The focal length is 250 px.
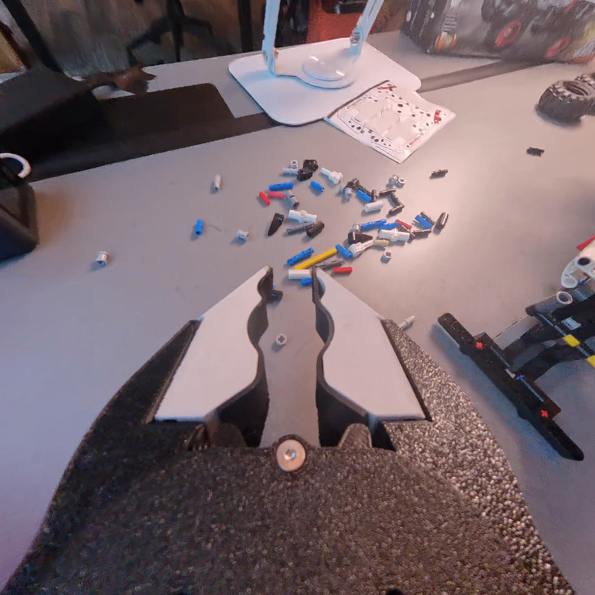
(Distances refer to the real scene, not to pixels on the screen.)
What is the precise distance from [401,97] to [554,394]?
35.4 centimetres

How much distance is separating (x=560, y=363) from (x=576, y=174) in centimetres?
23.7

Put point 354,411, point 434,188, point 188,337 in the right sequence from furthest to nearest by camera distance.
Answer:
point 434,188 → point 188,337 → point 354,411

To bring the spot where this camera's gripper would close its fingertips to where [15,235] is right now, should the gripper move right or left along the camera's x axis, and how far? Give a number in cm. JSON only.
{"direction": "left", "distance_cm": 20.1}

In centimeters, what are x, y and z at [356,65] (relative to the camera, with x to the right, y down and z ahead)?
(8.3, -32.6, 35.0)

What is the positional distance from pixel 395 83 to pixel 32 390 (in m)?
0.48

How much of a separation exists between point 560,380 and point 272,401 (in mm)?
197

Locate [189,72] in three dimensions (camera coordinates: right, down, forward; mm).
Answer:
(-141, -294, 327)

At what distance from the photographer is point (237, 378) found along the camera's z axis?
0.07 meters

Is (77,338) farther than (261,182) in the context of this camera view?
No

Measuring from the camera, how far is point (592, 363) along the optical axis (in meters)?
0.14

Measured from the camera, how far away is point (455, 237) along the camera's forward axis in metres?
0.22

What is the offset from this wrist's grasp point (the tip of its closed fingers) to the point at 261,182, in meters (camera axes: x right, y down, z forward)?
(-0.035, -0.097, 0.090)

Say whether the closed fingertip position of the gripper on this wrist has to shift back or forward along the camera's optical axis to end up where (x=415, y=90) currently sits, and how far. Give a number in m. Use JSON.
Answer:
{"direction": "forward", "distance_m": 0.178}

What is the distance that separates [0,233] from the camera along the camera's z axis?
0.17 m

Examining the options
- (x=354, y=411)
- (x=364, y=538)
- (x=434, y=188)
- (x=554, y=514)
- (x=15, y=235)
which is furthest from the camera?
(x=434, y=188)

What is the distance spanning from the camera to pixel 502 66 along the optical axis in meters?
0.38

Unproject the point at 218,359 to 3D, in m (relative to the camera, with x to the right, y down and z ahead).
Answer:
(-0.025, 0.020, 0.079)

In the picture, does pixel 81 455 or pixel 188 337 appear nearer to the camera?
pixel 81 455

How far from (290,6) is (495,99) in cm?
230.8

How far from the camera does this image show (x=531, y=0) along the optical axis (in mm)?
334

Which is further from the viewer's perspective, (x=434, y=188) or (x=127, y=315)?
(x=434, y=188)

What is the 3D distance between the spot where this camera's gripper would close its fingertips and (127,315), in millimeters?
124

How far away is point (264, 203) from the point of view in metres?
0.23

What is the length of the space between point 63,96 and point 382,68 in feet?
1.26

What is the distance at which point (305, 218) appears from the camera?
0.713 ft

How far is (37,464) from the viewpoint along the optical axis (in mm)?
135
